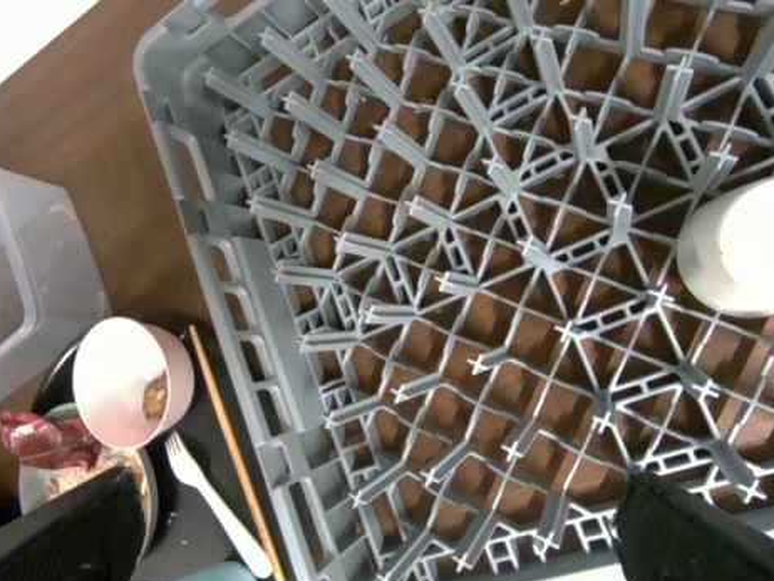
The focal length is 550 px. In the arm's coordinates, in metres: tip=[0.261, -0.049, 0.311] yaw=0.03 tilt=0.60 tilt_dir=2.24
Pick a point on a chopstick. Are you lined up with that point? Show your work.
Chopstick: pixel (205, 365)
Where the gripper would land if lowered straight down: (550, 367)
Error right in the image ~ -0.294 m
Error up in the image ~ -0.009 m
Image right, in the arm's axes = (cos(yaw), sin(yaw)) = (cos(0.03), sin(0.03)) = (1.000, 0.030)
Image up, in the arm's axes = (-sin(yaw), cos(yaw)) = (-0.030, 1.000)
Move = error right * image right + error up * image up = -0.294 * (1.000, 0.030) + (-0.009) * (-0.030, 1.000) = (-0.294, -0.018) m
Goal = tip + move = (0.261, -0.049) + (-0.294, -0.018) = (-0.033, -0.067) m
Length of the move = sqrt((-0.294)**2 + (-0.018)**2) = 0.295 m
Lined up (within 0.02 m)? 0.295 >= 0.02, so no
